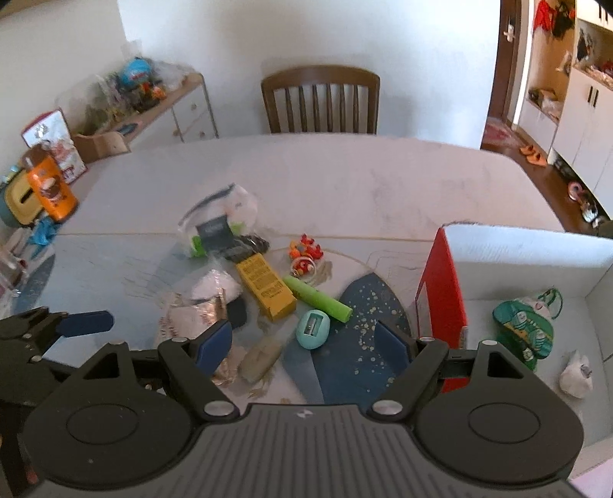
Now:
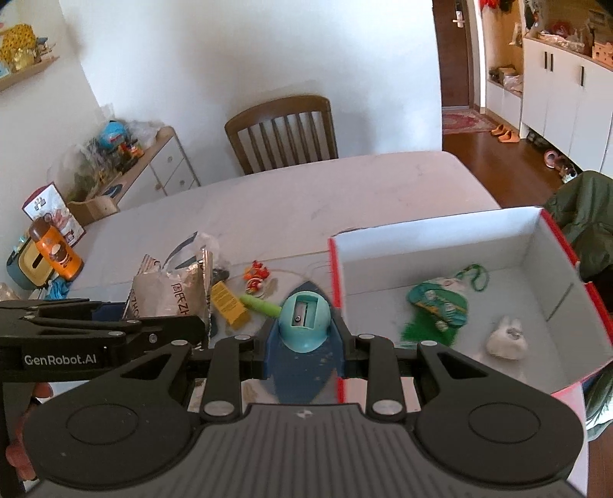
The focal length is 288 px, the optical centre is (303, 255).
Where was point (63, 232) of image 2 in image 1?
[62, 166]
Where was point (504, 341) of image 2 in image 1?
[577, 378]
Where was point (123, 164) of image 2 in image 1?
[143, 103]
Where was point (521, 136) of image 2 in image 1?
[549, 161]
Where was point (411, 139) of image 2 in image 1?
[451, 137]
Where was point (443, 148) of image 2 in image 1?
hidden
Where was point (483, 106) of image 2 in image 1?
[515, 123]
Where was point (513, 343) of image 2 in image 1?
[584, 382]
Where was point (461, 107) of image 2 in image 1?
[494, 119]
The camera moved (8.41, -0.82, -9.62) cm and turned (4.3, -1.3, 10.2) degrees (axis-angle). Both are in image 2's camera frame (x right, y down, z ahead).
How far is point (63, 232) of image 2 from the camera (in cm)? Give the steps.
Match in image 1: (62, 166)
Lens distortion: too large to triangulate
Estimated depth ~ 68.5 cm
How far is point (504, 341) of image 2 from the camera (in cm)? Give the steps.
Match in image 1: (577, 378)
Lens distortion: too large to triangulate
Estimated depth ~ 25.0 cm
